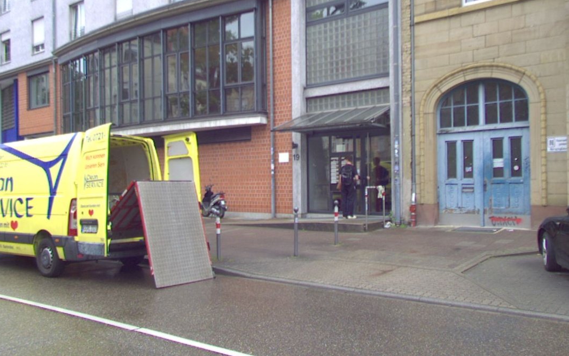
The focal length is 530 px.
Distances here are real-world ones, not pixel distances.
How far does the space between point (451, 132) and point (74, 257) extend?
988cm

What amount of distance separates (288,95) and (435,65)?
483 centimetres

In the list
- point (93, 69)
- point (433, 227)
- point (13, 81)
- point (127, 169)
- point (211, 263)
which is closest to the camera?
point (211, 263)

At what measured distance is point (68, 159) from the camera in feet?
28.6

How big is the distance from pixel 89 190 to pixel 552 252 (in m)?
7.30

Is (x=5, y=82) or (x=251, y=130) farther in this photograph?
(x=5, y=82)

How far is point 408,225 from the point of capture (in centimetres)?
1457

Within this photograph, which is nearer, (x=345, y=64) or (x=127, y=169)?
(x=127, y=169)

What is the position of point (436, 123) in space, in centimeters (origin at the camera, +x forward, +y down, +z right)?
(1433, -141, 402)

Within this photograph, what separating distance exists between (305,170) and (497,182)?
227 inches

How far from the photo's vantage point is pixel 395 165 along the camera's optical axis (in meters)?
14.8

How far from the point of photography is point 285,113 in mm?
17132

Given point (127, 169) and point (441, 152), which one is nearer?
point (127, 169)

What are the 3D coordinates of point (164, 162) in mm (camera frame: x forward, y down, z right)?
(9830, -270, -2235)

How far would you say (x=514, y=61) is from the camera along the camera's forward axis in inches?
509

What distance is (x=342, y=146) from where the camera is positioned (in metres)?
18.3

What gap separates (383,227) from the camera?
14058 millimetres

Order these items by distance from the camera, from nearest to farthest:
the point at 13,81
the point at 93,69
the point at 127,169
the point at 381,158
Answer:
the point at 127,169
the point at 381,158
the point at 93,69
the point at 13,81

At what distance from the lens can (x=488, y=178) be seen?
13622mm

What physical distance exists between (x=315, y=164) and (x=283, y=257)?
294 inches

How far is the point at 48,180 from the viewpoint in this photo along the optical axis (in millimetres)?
9006

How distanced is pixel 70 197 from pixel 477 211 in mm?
9900

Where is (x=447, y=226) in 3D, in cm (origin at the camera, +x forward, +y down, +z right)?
(1418, 123, 426)
